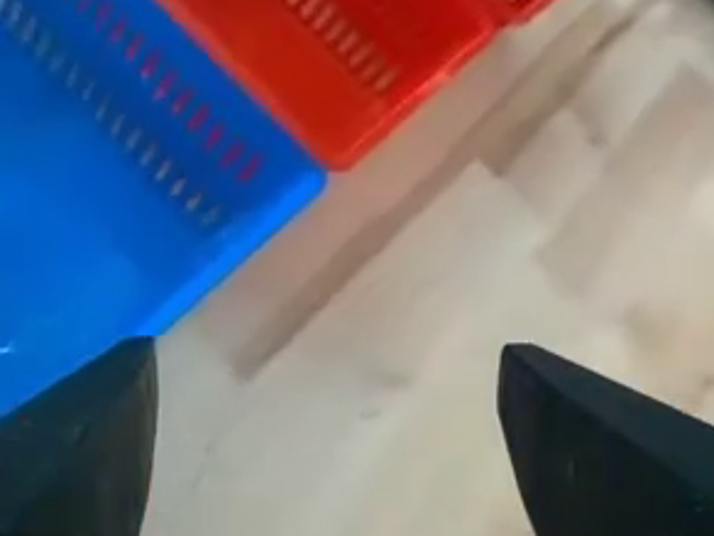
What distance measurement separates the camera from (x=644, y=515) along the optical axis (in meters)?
0.079

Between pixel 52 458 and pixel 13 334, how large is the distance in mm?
151

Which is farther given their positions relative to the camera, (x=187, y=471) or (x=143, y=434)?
(x=187, y=471)

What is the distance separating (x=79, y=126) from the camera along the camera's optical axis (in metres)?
0.244

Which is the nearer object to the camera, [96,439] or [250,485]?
[96,439]

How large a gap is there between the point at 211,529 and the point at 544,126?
0.814 feet

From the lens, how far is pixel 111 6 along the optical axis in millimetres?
222

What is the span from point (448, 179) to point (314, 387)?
0.117 m

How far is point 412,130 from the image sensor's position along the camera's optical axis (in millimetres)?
331

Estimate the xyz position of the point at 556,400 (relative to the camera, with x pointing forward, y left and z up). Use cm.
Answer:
(9.4, -2.2, -1.5)

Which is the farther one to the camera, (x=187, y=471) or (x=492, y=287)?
(x=492, y=287)

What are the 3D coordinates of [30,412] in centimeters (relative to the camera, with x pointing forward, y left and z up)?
(7.8, 3.4, -1.5)

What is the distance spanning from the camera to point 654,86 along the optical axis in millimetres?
450

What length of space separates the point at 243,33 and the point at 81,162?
9.5cm

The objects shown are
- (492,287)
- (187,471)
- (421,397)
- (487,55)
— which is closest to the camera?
(187,471)

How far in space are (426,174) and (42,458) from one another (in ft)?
0.876

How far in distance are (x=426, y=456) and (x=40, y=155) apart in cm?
15.5

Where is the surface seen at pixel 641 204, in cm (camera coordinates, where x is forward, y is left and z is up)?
(39.2, -13.3, 3.0)

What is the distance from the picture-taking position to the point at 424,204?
12.42 inches

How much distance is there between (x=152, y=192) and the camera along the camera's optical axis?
247mm

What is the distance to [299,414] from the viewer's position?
245 millimetres

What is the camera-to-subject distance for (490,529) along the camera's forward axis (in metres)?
0.264

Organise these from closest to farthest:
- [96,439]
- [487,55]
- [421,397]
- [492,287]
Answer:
[96,439] → [421,397] → [492,287] → [487,55]
